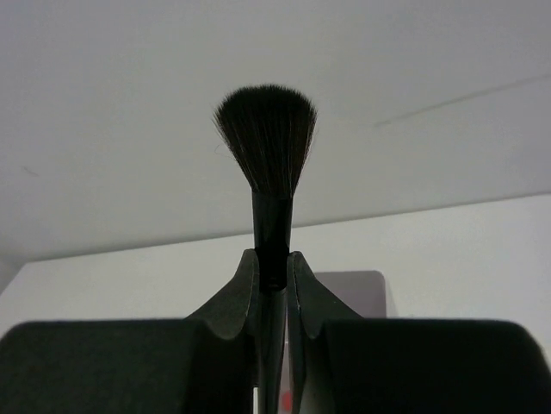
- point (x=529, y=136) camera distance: 33.3 centimetres.
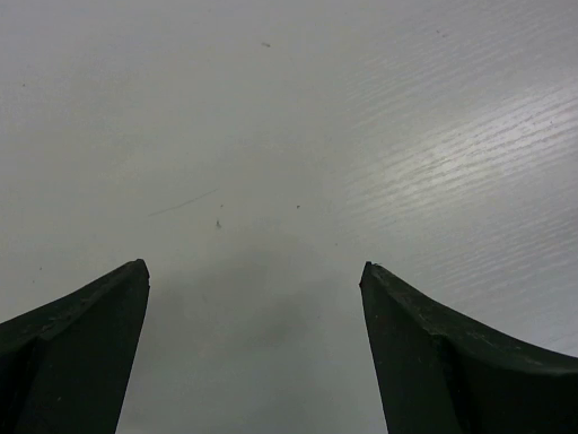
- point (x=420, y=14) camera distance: 21.6 centimetres.
